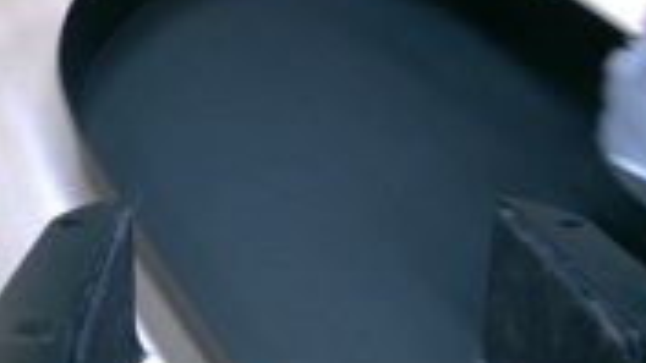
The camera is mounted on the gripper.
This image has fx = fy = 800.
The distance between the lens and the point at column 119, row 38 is 27 centimeters.
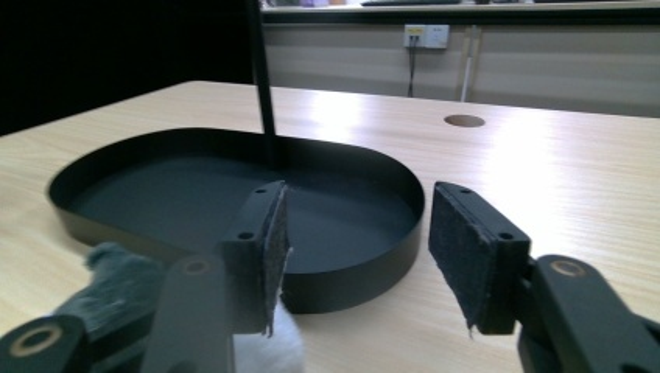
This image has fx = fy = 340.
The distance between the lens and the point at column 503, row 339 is 16 centimeters.
